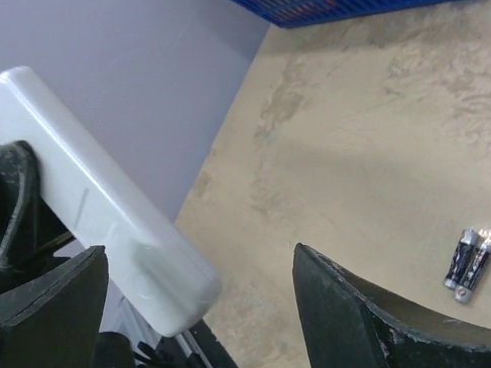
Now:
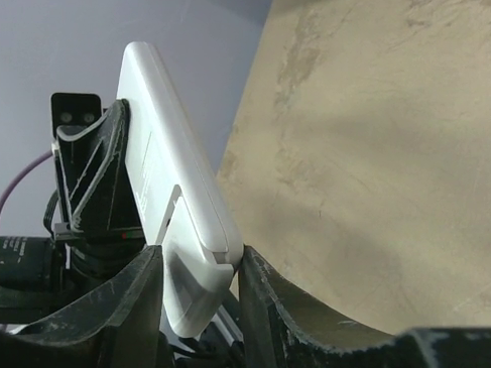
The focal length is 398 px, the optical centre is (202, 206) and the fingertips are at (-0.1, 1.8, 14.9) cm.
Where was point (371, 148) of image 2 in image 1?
[343, 192]
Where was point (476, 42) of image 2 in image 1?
[440, 120]
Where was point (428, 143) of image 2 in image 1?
[394, 196]
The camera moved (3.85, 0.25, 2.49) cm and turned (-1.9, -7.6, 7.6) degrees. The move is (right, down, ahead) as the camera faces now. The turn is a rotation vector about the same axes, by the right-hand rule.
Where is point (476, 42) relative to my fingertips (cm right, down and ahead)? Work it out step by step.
Match in image 1: (440, 120)
Lens distortion: small
Without the rotation = (440, 120) rotated by (1.9, 7.6, -7.6) degrees = (505, 59)
Shift in x = 505 − 476 = 29 px
Pixels from centre = 505 − 202 = 303 px
Depth = (focal length × move right − pixels from centre × move ahead) ÷ shift = (398 × 3.85 − 303 × 2.49) ÷ 29 = (1532.3 − 754.47) ÷ 29 = 777.83 ÷ 29 = 26.8 cm
Right of the camera ≈ 18.7 cm
Down from the camera ≈ -11.2 cm
From the fingertips = (right, down, depth) − fingertips = (18.7, -11.2, 26.8) − (-0.1, 1.8, 14.9) = (18.8, -13.0, 11.9) cm
Between the fingers? no
